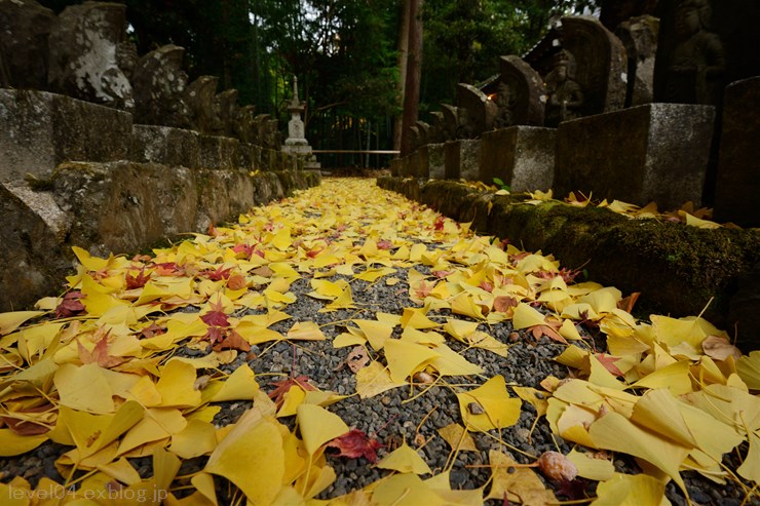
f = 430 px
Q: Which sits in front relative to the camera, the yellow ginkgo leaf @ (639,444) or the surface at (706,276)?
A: the yellow ginkgo leaf @ (639,444)
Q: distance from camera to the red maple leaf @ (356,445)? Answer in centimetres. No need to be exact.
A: 30 centimetres
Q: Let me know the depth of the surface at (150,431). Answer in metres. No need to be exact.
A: 0.31 metres
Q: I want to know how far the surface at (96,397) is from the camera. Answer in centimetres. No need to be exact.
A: 33 centimetres
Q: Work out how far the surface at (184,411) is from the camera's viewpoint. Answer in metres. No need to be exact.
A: 0.33 metres
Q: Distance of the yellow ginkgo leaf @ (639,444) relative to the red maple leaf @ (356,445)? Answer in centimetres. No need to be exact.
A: 19 centimetres
